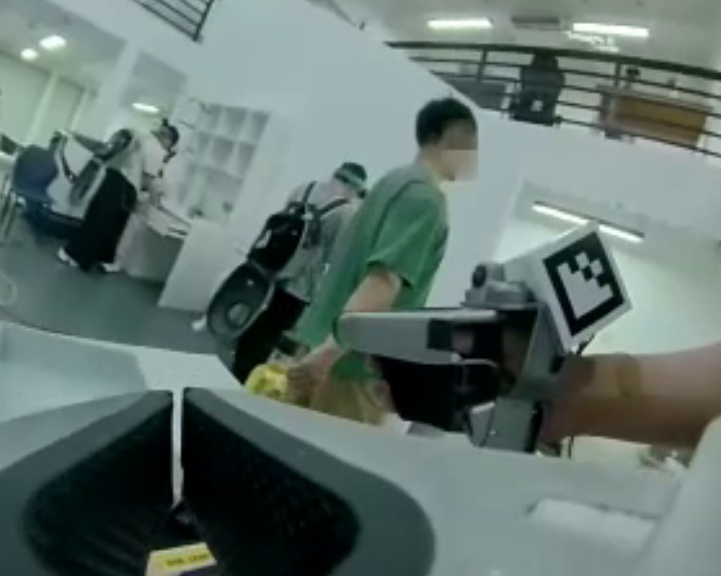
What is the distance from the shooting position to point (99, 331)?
202.9cm

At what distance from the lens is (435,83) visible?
8.697 feet

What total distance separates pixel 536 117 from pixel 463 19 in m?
3.642

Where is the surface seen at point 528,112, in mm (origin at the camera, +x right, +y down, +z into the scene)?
(1899, -1736, 4162)

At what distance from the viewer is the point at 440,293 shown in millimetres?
2597

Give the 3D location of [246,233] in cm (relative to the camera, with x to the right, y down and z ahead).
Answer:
(-92.2, -43.8, 319.3)

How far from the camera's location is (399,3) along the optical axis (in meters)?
6.566

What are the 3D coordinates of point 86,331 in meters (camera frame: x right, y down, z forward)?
(-1.542, 0.336, 1.942)

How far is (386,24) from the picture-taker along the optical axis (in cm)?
683.0

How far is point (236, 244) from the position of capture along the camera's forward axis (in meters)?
3.171

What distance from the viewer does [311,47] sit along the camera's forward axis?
3.150 m

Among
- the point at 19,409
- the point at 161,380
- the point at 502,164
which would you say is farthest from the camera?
the point at 502,164

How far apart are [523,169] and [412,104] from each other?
88.0cm

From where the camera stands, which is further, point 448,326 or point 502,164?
point 502,164

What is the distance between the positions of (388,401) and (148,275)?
11.705ft

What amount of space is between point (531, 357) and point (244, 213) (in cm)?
313.3

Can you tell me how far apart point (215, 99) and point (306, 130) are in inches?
55.01

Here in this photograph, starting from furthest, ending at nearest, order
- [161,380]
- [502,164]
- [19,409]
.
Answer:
[502,164]
[161,380]
[19,409]

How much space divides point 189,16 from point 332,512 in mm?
5621

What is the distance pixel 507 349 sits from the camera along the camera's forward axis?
271mm

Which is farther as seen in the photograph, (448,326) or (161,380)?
(161,380)

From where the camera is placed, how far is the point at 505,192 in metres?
2.468
